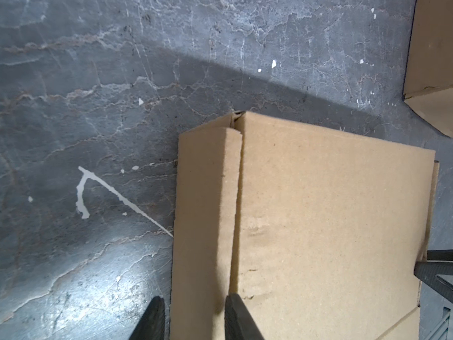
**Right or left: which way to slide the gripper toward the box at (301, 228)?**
right

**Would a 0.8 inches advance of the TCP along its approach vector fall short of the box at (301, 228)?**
yes

